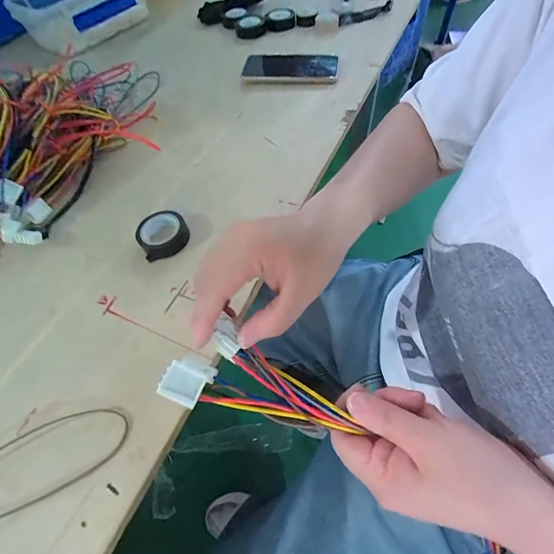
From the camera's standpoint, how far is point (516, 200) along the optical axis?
0.598 ft

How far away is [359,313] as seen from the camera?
422 mm

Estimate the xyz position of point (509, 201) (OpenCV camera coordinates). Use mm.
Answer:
(139, -45, 186)

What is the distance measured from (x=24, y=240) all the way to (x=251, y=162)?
29.0 cm

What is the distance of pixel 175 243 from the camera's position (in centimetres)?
34.4

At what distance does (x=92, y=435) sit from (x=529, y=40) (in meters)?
0.415

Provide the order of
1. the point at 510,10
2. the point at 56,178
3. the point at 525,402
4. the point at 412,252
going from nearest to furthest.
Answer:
the point at 525,402 → the point at 510,10 → the point at 56,178 → the point at 412,252

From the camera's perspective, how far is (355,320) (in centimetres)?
42.0

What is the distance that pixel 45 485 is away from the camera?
23.7cm

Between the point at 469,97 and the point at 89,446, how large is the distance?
40.6cm

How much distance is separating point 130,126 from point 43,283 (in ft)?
0.888

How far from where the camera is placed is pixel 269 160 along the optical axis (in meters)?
0.439

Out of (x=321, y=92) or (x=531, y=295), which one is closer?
(x=531, y=295)

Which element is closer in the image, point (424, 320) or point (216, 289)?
point (216, 289)

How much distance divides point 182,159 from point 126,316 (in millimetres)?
248

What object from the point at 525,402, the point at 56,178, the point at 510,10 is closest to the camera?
the point at 525,402

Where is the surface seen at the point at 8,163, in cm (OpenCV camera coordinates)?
(-31.6, -13.4, 36.7)

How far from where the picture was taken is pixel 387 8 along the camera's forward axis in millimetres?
646

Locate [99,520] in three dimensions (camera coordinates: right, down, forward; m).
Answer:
(-0.129, 0.177, 0.225)

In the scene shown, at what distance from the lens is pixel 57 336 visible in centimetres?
29.9

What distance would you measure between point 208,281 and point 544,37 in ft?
0.801

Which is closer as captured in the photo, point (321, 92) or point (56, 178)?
point (56, 178)

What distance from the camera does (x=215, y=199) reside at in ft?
1.397
